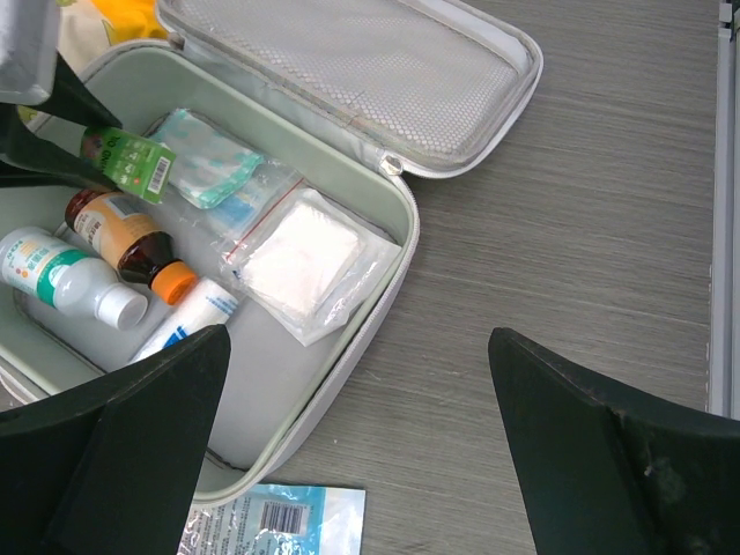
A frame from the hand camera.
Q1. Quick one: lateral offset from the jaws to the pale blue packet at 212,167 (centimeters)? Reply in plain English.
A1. To line the gripper up with the pale blue packet at 212,167, it needs to move 11.3 centimeters to the left.

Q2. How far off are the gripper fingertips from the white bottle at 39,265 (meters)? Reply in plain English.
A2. The Euclidean distance from the gripper fingertips to the white bottle at 39,265 is 0.268 meters.

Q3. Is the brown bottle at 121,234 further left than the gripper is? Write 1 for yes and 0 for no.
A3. 1

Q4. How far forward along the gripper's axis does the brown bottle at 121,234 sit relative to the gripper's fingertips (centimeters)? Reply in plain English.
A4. In the gripper's forward direction, the gap from the tips to the brown bottle at 121,234 measures 14.2 centimeters.

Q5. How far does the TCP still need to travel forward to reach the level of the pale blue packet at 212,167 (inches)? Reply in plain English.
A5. In the gripper's forward direction, the gap from the tips to the pale blue packet at 212,167 measures 8.1 inches.

